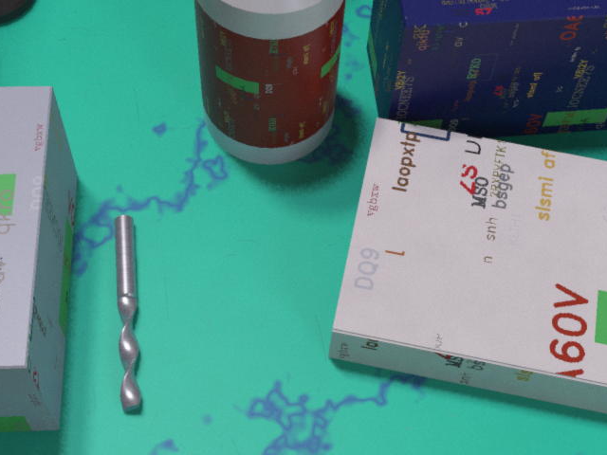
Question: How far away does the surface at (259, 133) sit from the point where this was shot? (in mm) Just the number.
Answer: 508

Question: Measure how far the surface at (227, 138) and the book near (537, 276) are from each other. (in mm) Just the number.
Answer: 168

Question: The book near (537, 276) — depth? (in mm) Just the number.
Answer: 472

